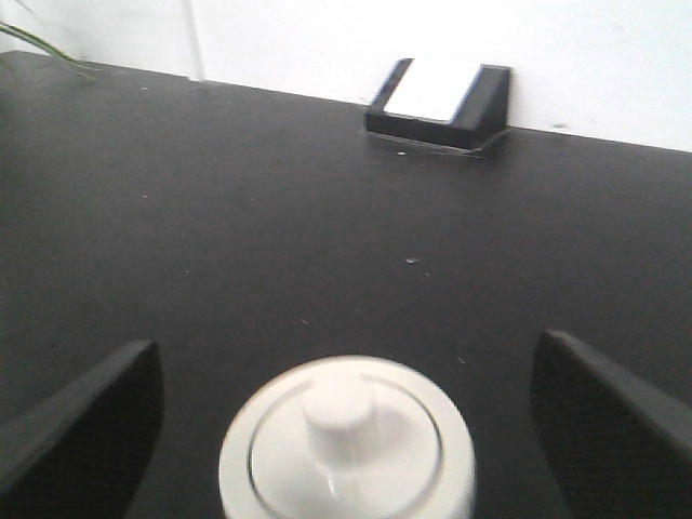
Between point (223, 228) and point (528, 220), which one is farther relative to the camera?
point (223, 228)

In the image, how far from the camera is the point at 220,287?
395 mm

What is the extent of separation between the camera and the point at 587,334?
319 mm

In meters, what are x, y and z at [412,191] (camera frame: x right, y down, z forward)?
(0.064, -0.047, 0.506)

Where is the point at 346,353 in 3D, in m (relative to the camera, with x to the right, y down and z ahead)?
(0.001, 0.067, 0.322)

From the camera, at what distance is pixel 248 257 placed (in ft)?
1.403

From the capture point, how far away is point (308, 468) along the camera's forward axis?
158 mm

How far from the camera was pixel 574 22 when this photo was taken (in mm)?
542

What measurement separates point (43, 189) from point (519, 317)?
51.5 centimetres

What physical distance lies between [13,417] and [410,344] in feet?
0.753

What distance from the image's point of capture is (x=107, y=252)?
1.494ft

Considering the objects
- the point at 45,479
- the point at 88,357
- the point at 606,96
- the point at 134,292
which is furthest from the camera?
the point at 606,96

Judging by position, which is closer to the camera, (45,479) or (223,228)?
(45,479)

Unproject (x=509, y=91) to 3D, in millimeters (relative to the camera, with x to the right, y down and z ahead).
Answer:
(190, -173, 617)

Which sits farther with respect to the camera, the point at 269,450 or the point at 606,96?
the point at 606,96

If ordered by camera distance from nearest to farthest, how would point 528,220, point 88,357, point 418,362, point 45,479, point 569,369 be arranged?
point 45,479
point 569,369
point 418,362
point 88,357
point 528,220

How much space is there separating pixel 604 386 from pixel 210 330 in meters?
0.296

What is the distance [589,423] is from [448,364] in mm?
216

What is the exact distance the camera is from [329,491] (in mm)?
152

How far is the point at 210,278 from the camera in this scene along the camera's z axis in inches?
15.98

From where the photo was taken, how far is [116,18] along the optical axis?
102.5 centimetres

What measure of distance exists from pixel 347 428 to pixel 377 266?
253 mm

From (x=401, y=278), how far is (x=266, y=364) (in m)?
0.119
